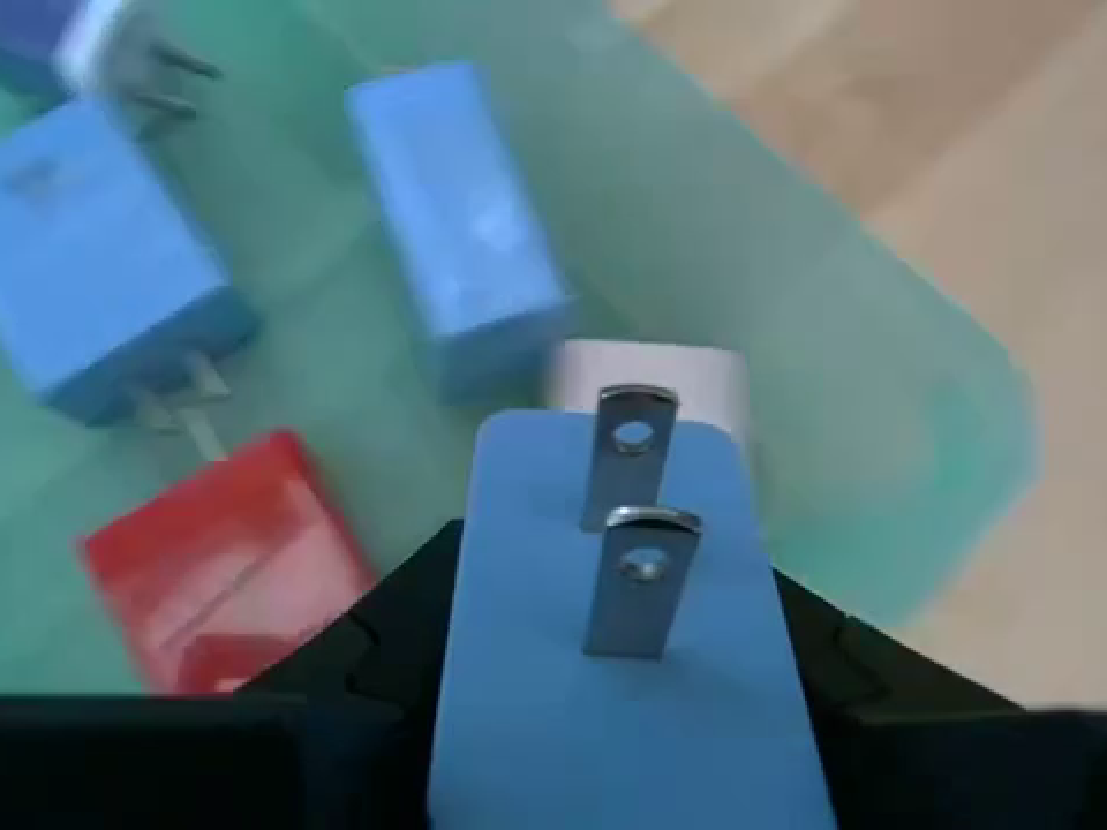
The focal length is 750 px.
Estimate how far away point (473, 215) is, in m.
0.14
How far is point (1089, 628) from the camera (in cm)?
18.1
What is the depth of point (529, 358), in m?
0.17
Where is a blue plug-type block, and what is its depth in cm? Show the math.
Location: (88, 263)
Edge pixels: (10, 137), (163, 390)
Size in pixels = √((163 - 10)² + (390 - 137)²) = 296 px
Actual size ≈ 6.1 cm
Depth = focal length × actual size / size in pixels = 750 × 6.1 / 296 = 15.5 cm
